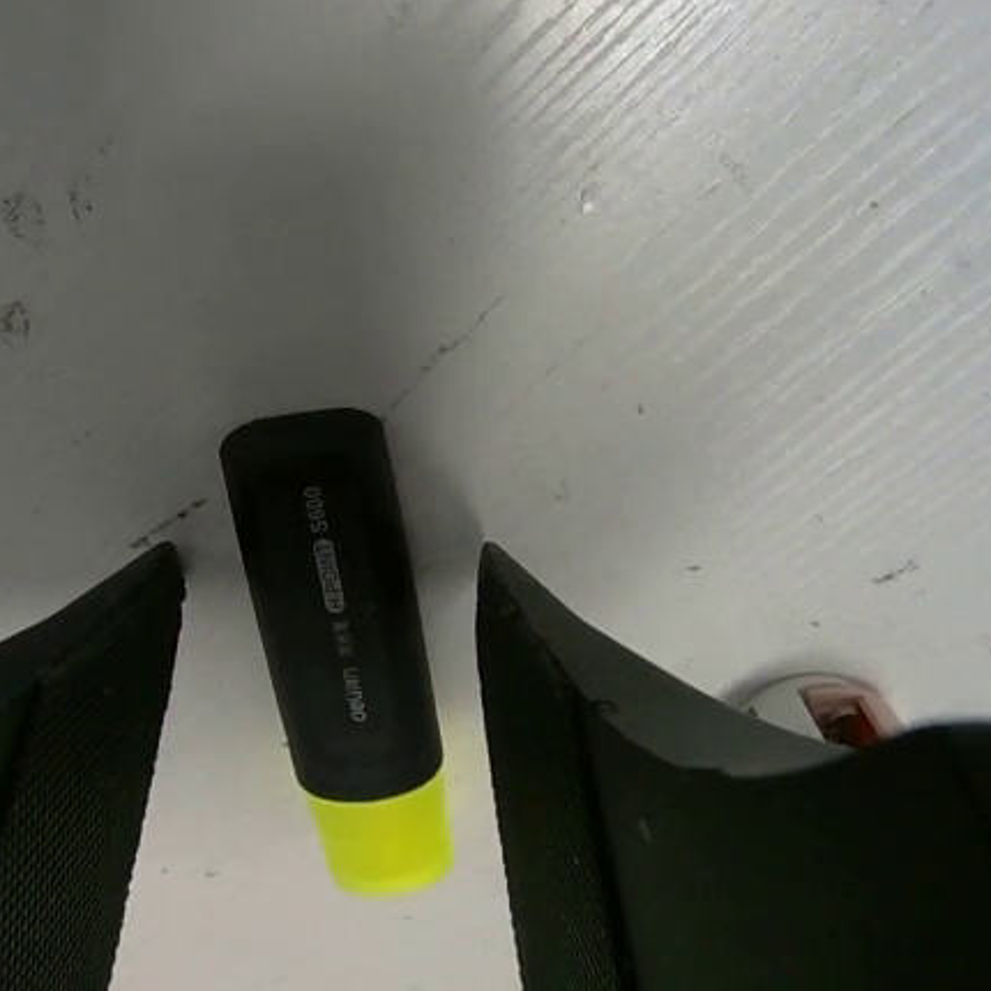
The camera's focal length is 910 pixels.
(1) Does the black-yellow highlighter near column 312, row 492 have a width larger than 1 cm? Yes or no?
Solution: Yes.
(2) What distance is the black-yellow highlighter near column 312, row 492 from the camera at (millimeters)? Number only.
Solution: 128
